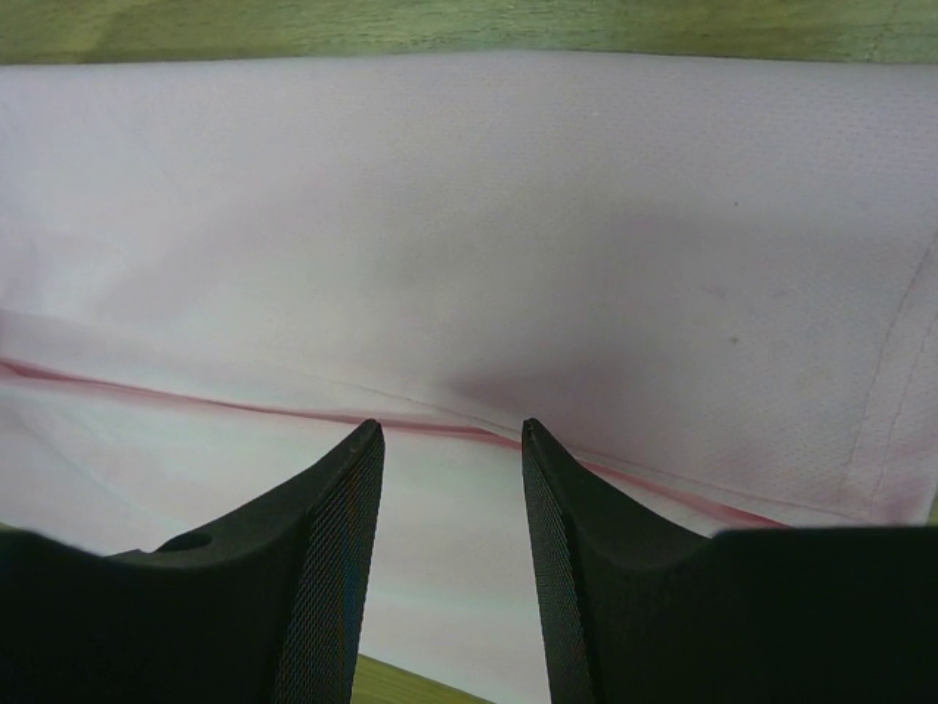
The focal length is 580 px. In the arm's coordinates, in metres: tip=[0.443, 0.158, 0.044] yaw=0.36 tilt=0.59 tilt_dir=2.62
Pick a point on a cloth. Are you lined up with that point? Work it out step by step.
Cloth: at (666, 257)
Where the gripper would land: (488, 386)
Error right in the image ≈ 0.046 m
Error up in the image ≈ 0.043 m
Image right, in the arm's axes = (cos(yaw), sin(yaw)) = (cos(0.36), sin(0.36)) = (0.936, 0.352)
Image up, in the arm's axes = (-sin(yaw), cos(yaw)) = (-0.352, 0.936)
Move = error right * image right + error up * image up = 0.046 * (0.936, 0.352) + 0.043 * (-0.352, 0.936) = (0.028, 0.056) m
New position = tip + move = (0.443, 0.158) + (0.028, 0.056) = (0.471, 0.214) m
Length of the move = sqrt(0.028^2 + 0.056^2) = 0.063 m
Lined up (within 0.02 m)? 0.063 >= 0.02, so no
